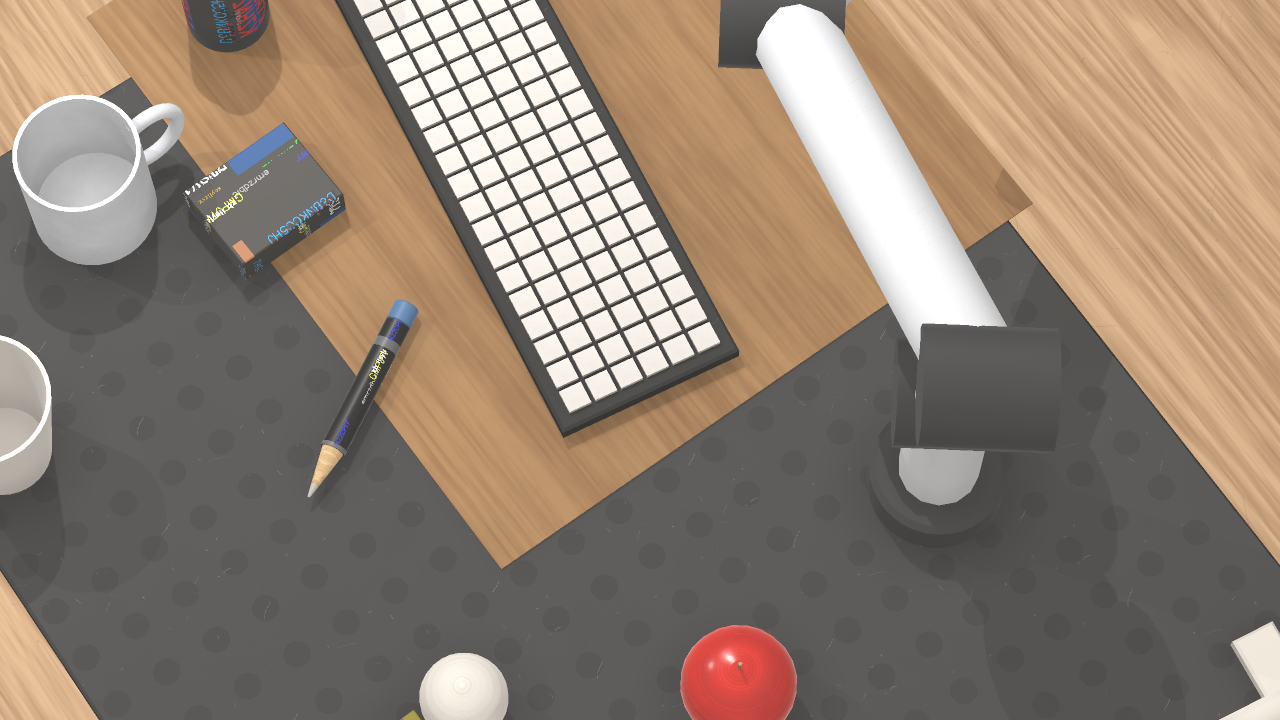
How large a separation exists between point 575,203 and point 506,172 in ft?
0.170

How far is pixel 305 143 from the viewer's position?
259.1 centimetres

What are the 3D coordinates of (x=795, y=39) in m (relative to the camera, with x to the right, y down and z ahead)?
(0.091, -0.188, 2.237)

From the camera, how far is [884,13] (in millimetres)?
3327

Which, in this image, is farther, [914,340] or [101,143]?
[101,143]

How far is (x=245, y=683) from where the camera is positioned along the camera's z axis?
2.455 meters

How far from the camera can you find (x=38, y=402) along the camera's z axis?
8.150 ft

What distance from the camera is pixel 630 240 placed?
2547mm

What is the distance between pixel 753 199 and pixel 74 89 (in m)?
0.929

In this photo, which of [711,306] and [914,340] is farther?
[711,306]

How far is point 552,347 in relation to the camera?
251.9 centimetres

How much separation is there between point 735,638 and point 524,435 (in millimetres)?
218

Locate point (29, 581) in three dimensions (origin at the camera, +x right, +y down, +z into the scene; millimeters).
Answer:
(-398, 144, 2480)

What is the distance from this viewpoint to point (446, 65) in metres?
2.596

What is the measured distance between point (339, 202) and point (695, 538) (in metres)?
0.332

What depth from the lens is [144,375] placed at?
2532 mm

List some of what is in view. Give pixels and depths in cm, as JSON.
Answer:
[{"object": "ball", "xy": [463, 689], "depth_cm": 239.5}, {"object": "box", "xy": [265, 200], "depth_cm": 254.6}]
